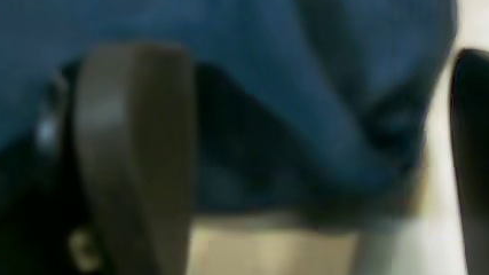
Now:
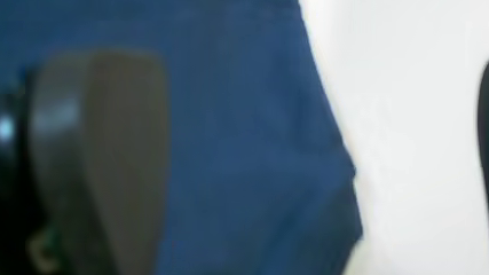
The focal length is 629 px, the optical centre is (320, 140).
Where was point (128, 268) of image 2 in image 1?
on the gripper
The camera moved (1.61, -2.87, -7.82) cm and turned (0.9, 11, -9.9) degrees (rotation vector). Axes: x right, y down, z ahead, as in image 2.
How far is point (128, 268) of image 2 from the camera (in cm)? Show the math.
Same point in image 1: it moves with the camera, so can't triangulate
Estimated depth ≈ 8.8 cm
